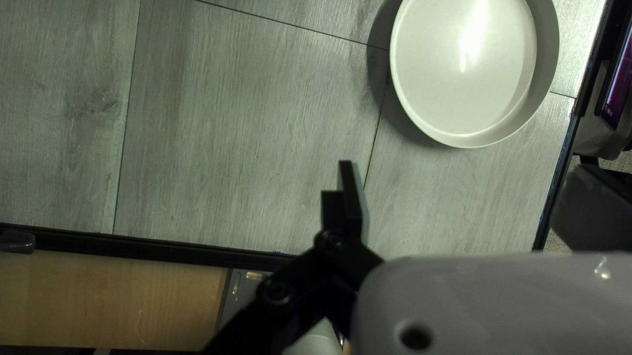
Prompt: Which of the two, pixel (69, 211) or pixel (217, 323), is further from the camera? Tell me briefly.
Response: Looks like pixel (217, 323).

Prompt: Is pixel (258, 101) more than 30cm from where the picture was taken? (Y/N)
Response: Y

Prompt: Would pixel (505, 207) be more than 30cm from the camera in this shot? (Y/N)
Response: Y

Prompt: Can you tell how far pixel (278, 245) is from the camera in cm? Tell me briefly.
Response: The depth is 48.9cm.

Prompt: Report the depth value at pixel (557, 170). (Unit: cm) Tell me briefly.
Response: 55.6cm.

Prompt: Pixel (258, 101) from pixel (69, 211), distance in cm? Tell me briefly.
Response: 26.4cm

